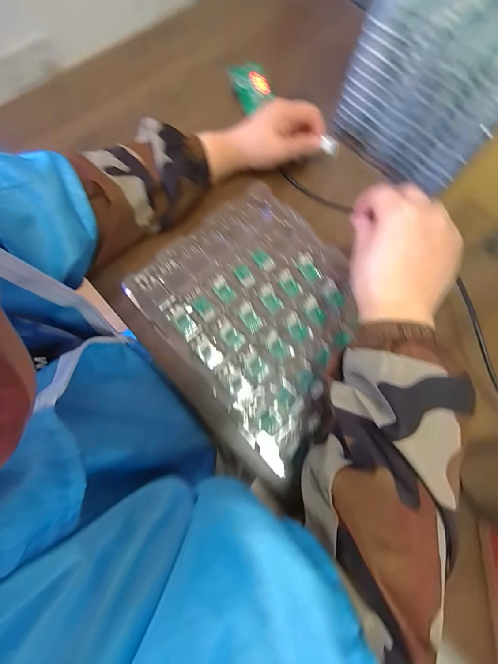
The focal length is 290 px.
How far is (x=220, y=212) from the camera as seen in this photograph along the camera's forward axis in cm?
34.5

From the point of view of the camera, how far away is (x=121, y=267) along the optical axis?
337 millimetres

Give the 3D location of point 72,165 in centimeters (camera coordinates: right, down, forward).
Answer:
(-17.6, -16.6, 29.2)

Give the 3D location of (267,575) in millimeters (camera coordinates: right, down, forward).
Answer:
(9, 120, 145)

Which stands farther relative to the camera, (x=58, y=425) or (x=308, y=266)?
(x=308, y=266)

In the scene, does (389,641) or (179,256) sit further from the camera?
(179,256)

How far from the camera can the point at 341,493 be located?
7.19 inches

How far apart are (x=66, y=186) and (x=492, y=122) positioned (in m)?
0.406

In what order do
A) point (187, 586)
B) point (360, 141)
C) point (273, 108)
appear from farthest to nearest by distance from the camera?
1. point (360, 141)
2. point (273, 108)
3. point (187, 586)

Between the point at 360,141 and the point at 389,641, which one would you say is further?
the point at 360,141

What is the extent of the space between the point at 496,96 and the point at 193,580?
42.6 cm

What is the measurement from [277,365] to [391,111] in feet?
1.020

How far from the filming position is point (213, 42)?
1.395 ft

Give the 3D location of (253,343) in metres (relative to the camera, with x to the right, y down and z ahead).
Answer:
(0.005, 0.012, 0.316)

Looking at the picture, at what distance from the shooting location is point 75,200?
0.965 ft

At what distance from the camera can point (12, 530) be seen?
0.115 m

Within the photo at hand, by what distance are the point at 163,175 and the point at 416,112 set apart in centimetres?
27.7

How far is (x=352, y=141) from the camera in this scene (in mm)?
385

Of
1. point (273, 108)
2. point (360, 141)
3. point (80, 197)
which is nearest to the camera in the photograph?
point (80, 197)

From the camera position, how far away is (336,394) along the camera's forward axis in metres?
0.195

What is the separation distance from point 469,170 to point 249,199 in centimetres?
23.3

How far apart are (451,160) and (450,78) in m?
0.073

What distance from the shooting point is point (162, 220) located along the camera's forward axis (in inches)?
13.23
